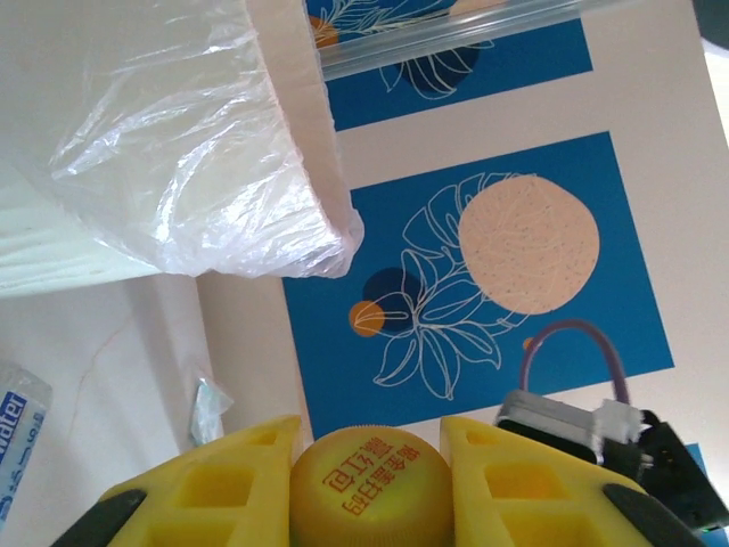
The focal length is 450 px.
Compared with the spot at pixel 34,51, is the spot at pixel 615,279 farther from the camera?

Yes.

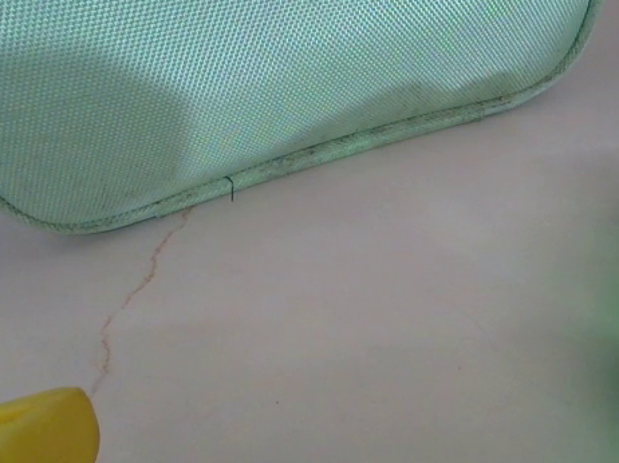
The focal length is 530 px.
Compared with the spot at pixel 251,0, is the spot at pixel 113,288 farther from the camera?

Yes.

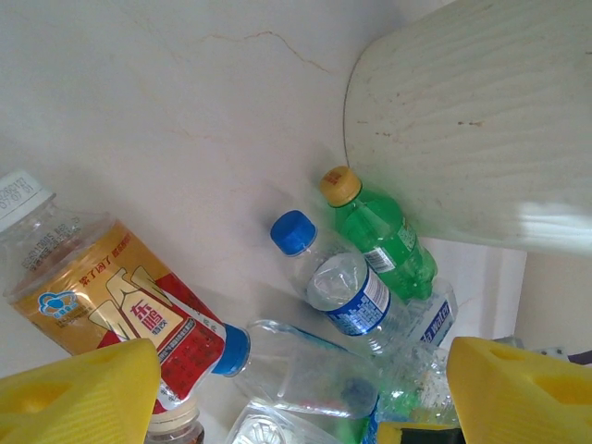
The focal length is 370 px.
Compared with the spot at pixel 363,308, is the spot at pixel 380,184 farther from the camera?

Yes.

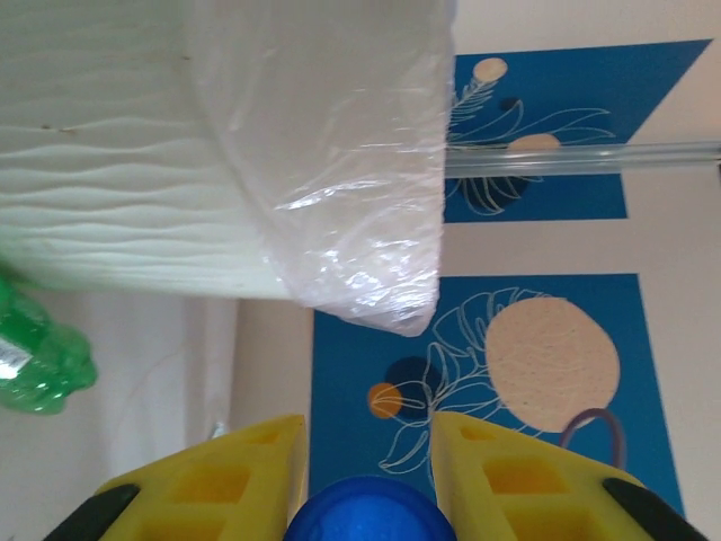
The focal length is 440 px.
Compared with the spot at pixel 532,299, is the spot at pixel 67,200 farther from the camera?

No.

